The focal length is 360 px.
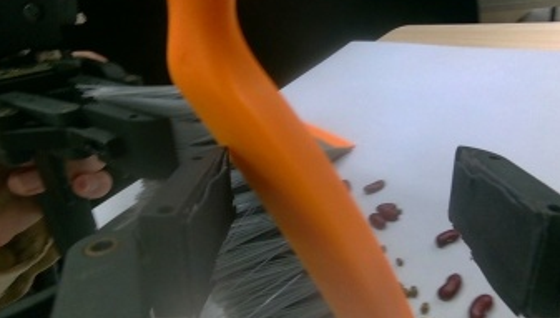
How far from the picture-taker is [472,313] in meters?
0.171

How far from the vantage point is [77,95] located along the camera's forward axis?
0.564 feet

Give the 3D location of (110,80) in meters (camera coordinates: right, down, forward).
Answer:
(-0.081, -0.038, 0.180)

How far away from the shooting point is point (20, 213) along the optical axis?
7.80 inches

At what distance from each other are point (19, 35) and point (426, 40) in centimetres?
49.1

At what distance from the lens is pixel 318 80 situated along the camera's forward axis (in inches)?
20.89

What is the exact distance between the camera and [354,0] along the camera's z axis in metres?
1.032

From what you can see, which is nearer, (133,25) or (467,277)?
(467,277)

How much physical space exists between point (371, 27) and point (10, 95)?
1.057 meters

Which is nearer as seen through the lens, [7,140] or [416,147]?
[7,140]

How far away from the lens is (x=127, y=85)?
17.4 cm

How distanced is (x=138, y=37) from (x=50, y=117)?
3.334ft

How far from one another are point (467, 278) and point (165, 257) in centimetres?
17.9

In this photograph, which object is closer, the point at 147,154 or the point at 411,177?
the point at 147,154

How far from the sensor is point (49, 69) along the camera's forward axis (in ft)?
0.589

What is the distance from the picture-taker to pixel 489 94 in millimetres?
311

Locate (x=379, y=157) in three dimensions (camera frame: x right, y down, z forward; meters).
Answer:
(0.088, -0.002, 0.313)

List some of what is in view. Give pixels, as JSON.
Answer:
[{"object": "orange handle", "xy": [289, 173]}]
